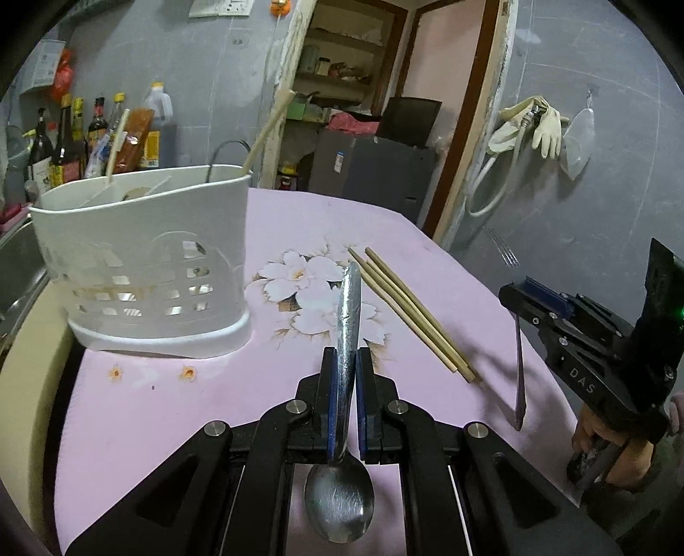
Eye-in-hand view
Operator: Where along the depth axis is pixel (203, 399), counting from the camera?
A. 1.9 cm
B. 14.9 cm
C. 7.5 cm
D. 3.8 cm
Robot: B
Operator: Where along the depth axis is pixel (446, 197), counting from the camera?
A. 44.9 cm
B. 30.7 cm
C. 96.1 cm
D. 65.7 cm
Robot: C
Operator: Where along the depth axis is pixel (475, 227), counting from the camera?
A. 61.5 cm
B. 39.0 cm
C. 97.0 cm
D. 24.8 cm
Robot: C
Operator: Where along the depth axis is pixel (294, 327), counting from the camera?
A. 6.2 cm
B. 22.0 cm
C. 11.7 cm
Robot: B
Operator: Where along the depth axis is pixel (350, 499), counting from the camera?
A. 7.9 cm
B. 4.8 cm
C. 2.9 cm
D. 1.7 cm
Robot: A
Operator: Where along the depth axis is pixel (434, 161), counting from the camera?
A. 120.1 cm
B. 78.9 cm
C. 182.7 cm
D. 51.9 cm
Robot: A
